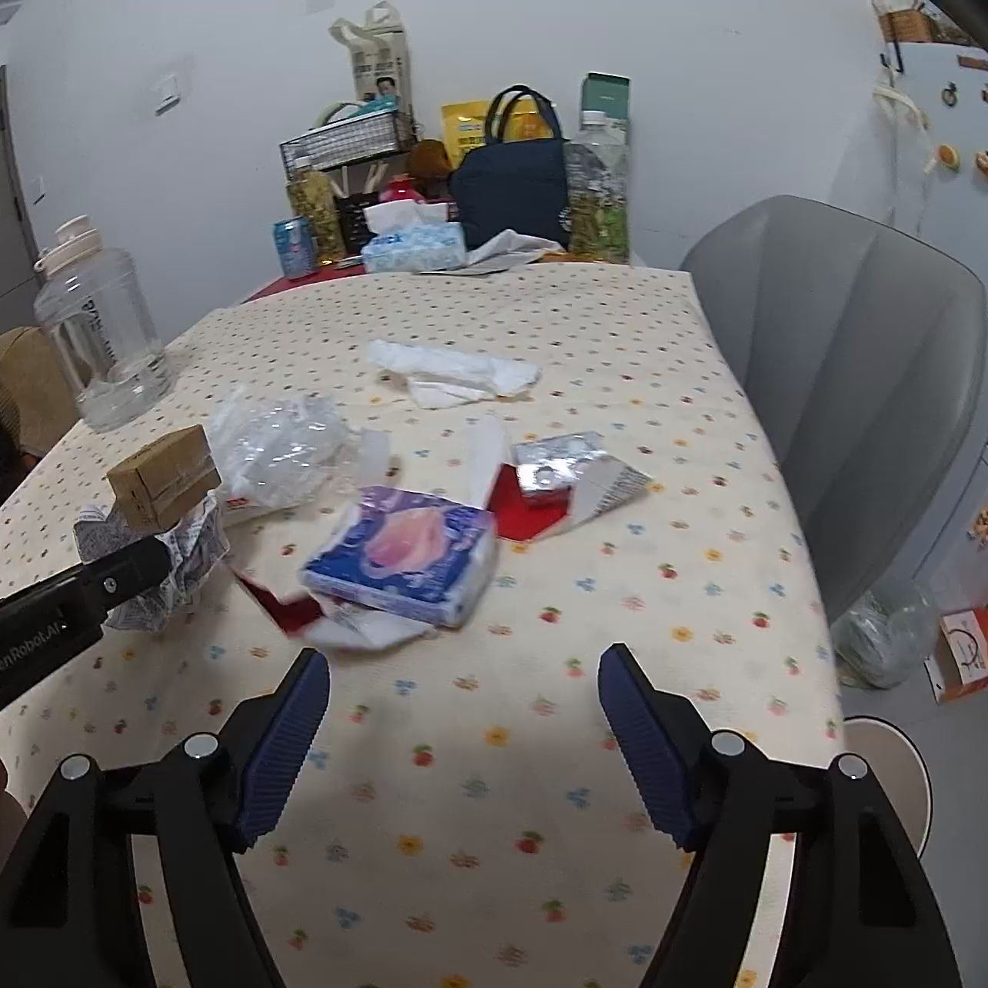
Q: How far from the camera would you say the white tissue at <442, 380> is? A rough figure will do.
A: Roughly 12 inches.
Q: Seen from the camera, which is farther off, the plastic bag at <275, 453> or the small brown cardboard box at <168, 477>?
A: The plastic bag.
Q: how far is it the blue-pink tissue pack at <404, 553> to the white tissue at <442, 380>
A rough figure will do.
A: Roughly 6 inches.
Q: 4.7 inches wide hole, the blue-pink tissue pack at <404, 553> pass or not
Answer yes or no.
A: Yes.
